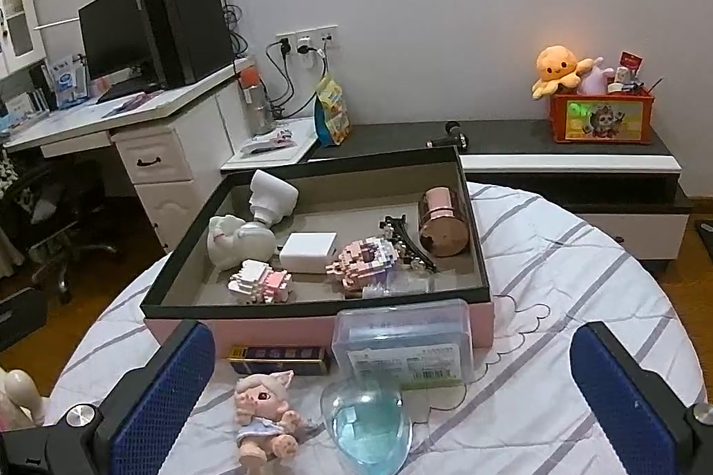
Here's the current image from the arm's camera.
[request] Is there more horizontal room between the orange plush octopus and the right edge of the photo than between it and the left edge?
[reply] no
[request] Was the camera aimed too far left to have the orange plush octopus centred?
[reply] yes
